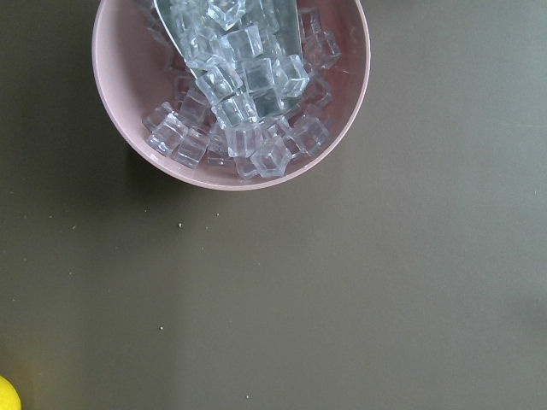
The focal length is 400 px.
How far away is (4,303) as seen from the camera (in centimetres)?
37.1

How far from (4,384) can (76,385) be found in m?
0.06

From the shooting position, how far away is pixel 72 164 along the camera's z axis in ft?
1.23

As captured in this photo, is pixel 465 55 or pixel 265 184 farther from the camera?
pixel 465 55

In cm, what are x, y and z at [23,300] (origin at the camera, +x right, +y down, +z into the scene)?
(-23.7, 9.1, 37.2)

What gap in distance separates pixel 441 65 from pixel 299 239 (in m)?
0.22

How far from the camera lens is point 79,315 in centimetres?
37.5

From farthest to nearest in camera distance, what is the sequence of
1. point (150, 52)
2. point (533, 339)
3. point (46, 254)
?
1. point (533, 339)
2. point (46, 254)
3. point (150, 52)

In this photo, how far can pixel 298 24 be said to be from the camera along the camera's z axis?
29.5cm

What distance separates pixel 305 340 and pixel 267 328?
0.04m

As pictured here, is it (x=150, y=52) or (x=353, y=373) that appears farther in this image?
(x=353, y=373)

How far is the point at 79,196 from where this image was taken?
0.38 m

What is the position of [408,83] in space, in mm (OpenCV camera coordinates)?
(132, -120, 392)

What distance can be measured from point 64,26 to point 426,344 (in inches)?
18.40

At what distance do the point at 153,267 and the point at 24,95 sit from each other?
0.20 metres

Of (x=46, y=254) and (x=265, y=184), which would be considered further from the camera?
(x=46, y=254)

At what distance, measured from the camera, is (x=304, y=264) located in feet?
1.27

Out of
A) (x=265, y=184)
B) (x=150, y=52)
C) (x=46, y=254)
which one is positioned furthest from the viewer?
(x=46, y=254)

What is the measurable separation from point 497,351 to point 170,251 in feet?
1.12

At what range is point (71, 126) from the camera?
37.4 centimetres

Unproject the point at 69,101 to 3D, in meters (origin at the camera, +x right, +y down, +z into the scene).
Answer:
(-0.194, -0.097, 0.374)

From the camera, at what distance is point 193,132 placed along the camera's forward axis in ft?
1.06

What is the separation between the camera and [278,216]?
15.16 inches
